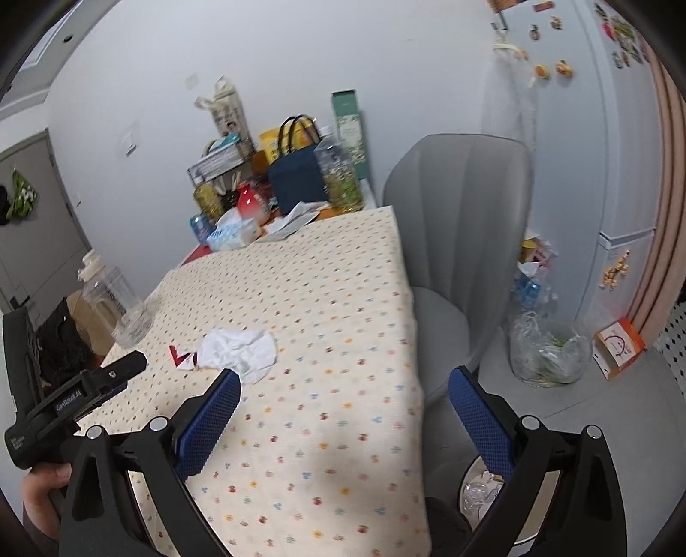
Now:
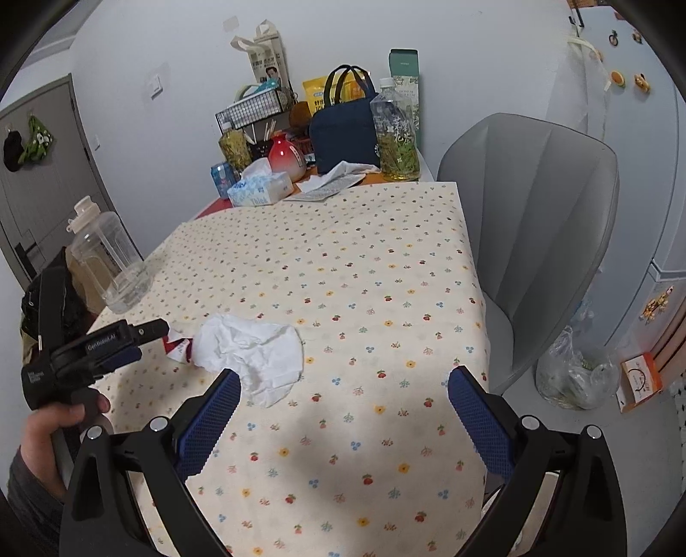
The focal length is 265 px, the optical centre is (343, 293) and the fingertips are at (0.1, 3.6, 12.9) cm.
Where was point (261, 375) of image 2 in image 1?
[249, 364]
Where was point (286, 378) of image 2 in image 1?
[266, 363]
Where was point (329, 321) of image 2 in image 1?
[293, 324]
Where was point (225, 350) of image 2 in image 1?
[222, 352]
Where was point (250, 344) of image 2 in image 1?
[239, 346]
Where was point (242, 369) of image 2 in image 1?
[236, 362]
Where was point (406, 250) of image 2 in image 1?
[347, 267]
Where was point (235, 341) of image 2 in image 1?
[228, 345]
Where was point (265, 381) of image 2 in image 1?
[252, 367]
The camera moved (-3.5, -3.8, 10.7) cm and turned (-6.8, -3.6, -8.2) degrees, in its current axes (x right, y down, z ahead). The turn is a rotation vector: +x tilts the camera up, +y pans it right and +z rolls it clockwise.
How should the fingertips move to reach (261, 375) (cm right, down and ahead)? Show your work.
In image 1: (249, 364)
Lens distortion: small
Corrected for the turn = (249, 364) rotated by (6.8, 3.6, 8.2) degrees = (263, 318)
Parallax in y = 318 - 375 = -57 px
Pixels from centre = 318 - 293 = 25 px
Depth = (focal length · move down - pixels from centre · move ahead) / parallax = (265 · (-3.8) - 25 · 10.7) / (-57) = (-1007 - 267.5) / (-57) = -1274.5 / (-57) = 22.4 cm
Right of the camera ≈ -7.4 cm
Down from the camera ≈ 7.5 cm
From the fingertips = (right, down, depth) - fingertips = (-7.4, 7.5, 22.4) - (0.1, 3.6, 12.9) = (-7.5, 3.9, 9.5) cm
Between the fingers? no
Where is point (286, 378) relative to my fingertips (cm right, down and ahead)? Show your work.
In image 1: (266, 363)
Lens distortion: small
Corrected for the turn = (266, 363) rotated by (6.8, 3.6, 8.2) degrees = (279, 319)
Parallax in y = 319 - 378 = -59 px
Pixels from centre = 319 - 293 = 26 px
Depth = (focal length · move down - pixels from centre · move ahead) / parallax = (265 · (-3.8) - 26 · 10.7) / (-59) = (-1007 - 278.2) / (-59) = -1285.2 / (-59) = 21.8 cm
Right of the camera ≈ -5.0 cm
Down from the camera ≈ 7.4 cm
From the fingertips = (right, down, depth) - fingertips = (-5.0, 7.4, 21.8) - (0.1, 3.6, 12.9) = (-5.1, 3.8, 8.9) cm
Between the fingers? no
